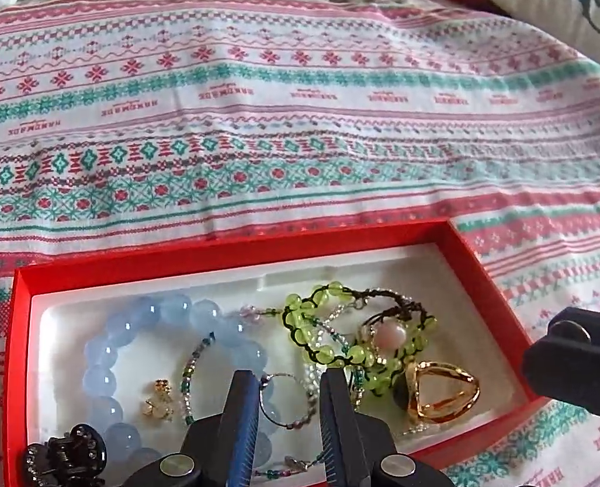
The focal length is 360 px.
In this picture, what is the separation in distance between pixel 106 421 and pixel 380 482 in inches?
3.46

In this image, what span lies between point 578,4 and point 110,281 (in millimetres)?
823

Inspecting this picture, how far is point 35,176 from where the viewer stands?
0.21 metres

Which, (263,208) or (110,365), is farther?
(263,208)

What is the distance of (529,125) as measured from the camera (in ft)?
1.27

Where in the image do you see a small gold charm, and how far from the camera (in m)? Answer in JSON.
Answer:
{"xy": [156, 397], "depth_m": 0.131}

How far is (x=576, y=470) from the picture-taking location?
157 mm

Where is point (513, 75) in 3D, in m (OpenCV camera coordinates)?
(0.240, -0.193, 0.415)

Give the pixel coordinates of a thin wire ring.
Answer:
(288,400)

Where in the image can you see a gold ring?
(446, 392)

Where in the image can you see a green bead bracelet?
(323, 322)

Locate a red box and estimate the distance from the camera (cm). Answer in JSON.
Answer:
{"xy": [235, 251], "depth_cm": 15.9}

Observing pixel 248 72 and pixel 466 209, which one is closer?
pixel 466 209

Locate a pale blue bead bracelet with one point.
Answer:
(101,381)

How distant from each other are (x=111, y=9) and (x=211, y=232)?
27.0cm

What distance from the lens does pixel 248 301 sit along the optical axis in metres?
0.16

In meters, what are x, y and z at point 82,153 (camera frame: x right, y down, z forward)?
(-0.129, -0.055, 0.228)

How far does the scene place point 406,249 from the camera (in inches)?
7.33

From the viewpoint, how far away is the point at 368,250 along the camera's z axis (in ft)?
0.59

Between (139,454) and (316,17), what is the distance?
0.41 metres

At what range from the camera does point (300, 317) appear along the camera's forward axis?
14.7cm

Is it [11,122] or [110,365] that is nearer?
[110,365]

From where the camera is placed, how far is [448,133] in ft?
1.15
